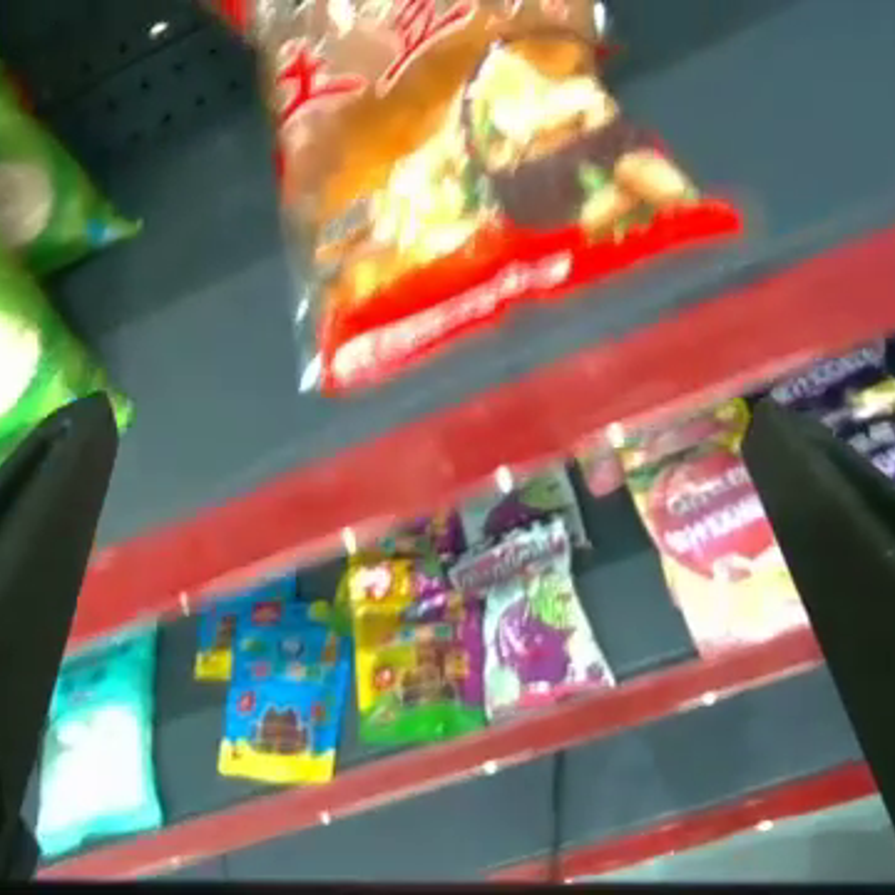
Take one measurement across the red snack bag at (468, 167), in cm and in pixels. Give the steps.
Real size: about 15.1 cm
Opposite edges: (280, 199), (652, 136)
Apparent size = sqrt((652 - 280)^2 + (199 - 136)^2) = 377 px
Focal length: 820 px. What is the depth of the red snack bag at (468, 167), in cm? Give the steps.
Distance from the camera = focal length * real size / apparent size = 820 * 15.1 / 377 = 32.8 cm
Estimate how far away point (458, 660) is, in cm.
68.7
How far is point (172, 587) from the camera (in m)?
0.36
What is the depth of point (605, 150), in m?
0.30
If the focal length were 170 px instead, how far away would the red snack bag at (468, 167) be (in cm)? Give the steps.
Distance from the camera = focal length * real size / apparent size = 170 * 15.1 / 377 = 6.8 cm
